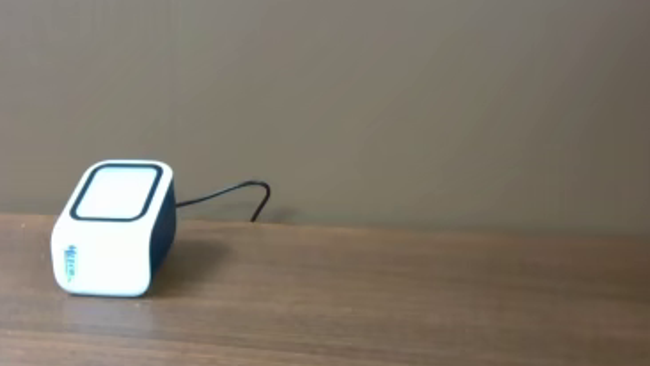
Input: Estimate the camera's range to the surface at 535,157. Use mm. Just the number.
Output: 616
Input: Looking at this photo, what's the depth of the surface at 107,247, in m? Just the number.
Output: 0.476
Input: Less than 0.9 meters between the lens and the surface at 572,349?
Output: Yes.
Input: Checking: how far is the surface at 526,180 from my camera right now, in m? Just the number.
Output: 0.625
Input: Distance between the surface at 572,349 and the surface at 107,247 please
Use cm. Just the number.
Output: 37.9
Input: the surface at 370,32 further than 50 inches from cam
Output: No.
